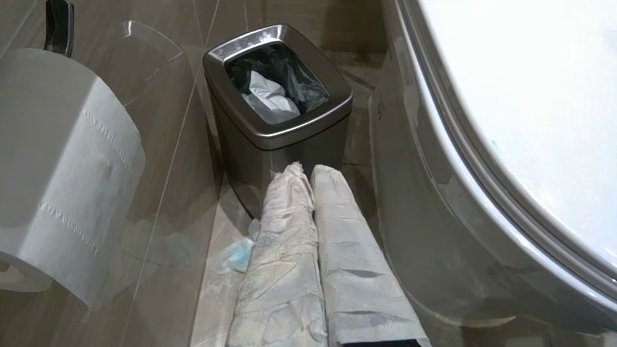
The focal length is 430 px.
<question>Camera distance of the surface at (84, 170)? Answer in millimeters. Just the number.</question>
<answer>182</answer>
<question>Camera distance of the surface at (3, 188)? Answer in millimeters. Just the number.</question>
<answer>151</answer>
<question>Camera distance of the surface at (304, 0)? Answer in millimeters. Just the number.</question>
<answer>956</answer>
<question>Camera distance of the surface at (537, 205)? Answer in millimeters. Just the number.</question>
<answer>346</answer>
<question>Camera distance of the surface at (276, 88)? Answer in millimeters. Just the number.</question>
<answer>719</answer>
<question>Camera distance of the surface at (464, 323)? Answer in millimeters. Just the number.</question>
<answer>645</answer>
